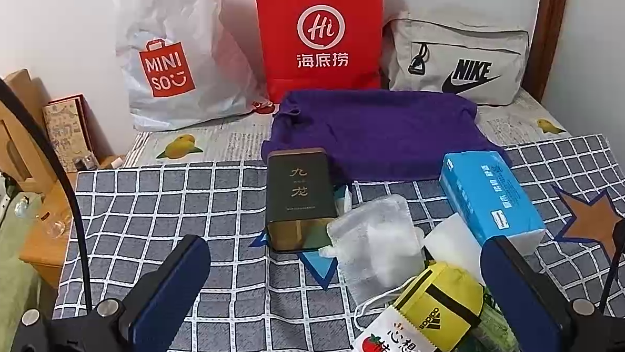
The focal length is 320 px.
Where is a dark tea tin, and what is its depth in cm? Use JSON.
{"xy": [299, 196], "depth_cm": 35.7}
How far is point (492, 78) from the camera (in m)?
0.624
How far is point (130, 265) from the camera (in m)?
0.318
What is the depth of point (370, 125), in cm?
57.5
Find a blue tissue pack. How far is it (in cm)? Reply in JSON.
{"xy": [491, 196], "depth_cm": 36.2}
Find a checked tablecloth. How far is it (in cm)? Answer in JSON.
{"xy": [225, 306], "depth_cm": 29.5}
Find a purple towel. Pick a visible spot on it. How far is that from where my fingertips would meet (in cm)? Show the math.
Where the fingertips would meet: pixel (345, 229), depth: about 13.1 cm
Purple towel: pixel (378, 127), depth: about 56.9 cm
Forward = object depth - fingertip depth = 56.9 - 13.1 = 43.8 cm
Right of the fingertips: about 5.8 cm
Down from the fingertips: about -6.6 cm
Distance = sqrt(forward^2 + right^2 + down^2) = sqrt(43.8^2 + 5.8^2 + (-6.6)^2) = 44.7 cm
